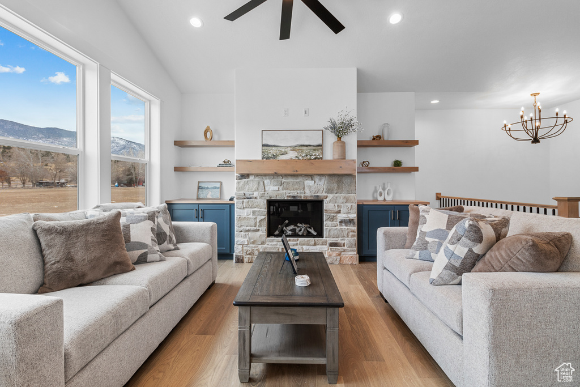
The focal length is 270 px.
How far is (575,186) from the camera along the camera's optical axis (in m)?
5.03

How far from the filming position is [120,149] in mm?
3426

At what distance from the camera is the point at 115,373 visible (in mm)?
1343

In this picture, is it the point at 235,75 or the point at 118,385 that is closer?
the point at 118,385

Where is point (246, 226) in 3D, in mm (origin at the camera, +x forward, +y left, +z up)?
(4020, 637, -483)

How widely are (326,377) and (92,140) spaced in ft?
9.95

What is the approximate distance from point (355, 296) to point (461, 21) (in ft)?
11.1

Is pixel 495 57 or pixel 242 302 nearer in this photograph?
pixel 242 302

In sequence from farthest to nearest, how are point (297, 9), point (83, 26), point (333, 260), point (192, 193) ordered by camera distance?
point (192, 193)
point (333, 260)
point (297, 9)
point (83, 26)

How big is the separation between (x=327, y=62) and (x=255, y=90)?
43.0 inches

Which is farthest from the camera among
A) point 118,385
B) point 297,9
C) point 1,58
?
point 297,9

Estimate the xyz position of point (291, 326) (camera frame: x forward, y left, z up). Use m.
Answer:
(1.98, -0.01, -0.96)

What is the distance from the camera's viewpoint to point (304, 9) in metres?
3.17

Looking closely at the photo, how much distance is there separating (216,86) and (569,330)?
473 centimetres

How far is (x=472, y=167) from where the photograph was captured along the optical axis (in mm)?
5473

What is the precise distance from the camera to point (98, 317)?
4.23 feet

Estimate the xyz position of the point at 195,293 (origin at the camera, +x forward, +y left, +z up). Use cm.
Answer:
(244, 85, -89)

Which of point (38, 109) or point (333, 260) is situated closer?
point (38, 109)

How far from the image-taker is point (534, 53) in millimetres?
3555

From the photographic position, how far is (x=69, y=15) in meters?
2.45

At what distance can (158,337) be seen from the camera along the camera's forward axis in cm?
176

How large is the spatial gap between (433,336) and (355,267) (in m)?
2.19

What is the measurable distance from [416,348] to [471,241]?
836 mm
